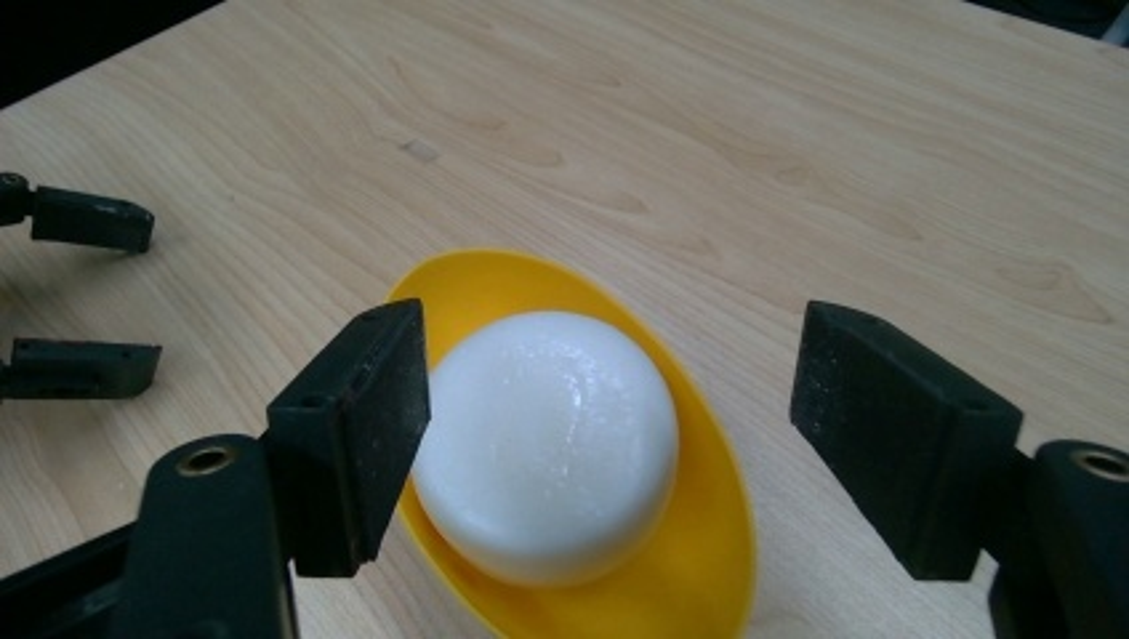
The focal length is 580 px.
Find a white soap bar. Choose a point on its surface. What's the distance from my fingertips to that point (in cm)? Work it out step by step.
Where the fingertips would meet: pixel (609, 352), depth ≈ 11.2 cm
White soap bar: pixel (541, 472), depth ≈ 12.8 cm
Forward = object depth - fingertip depth = 12.8 - 11.2 = 1.6 cm
Right of the fingertips ≈ -1.4 cm
Down from the fingertips ≈ 2.7 cm
Total distance = sqrt(forward^2 + right^2 + down^2) = sqrt(1.6^2 + (-1.4)^2 + 2.7^2) = 3.4 cm
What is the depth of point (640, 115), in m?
0.288
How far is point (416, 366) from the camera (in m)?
0.093
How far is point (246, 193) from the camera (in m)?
0.281
